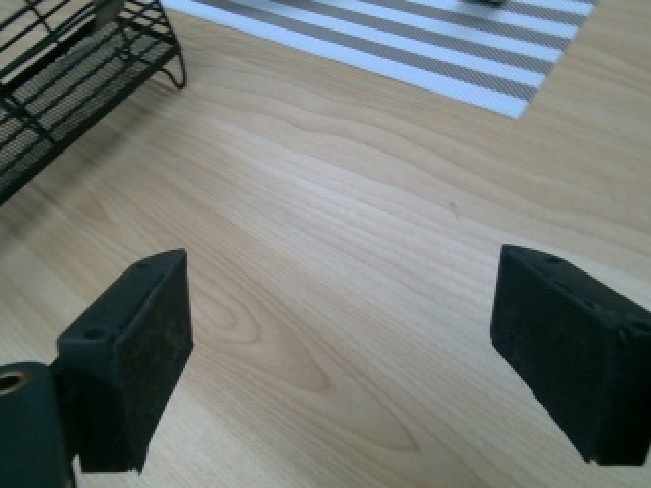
Query: What is the distance between the camera and point <442, 110> in centimetres? Tell me briefly.
Result: The camera sees point <442, 110> at a depth of 24.7 centimeters.
Query: Can you tell how far point <271, 468> is from the camera in centimetres? Tell me briefly.
Result: The photo places point <271, 468> at a depth of 16.8 centimeters.
Query: From this vantage point, how far off is point <322, 98> in centimetres? Tell me briefly.
Result: The distance between the lens and point <322, 98> is 26.5 centimeters.
Query: please estimate depth for point <291, 220>
In centimetres, please. Use a full sentence.
Result: Seen from the camera, point <291, 220> lies at a depth of 22.5 centimeters.
Query: What depth would a depth sensor at the camera report for point <635, 421> in centimetres? Tell me briefly.
Result: The photo places point <635, 421> at a depth of 7.1 centimeters.
Query: Quick one: depth of point <607, 108> in centimetres? Use a full sentence.
Result: In this image, the depth of point <607, 108> is roughly 23.1 centimeters.
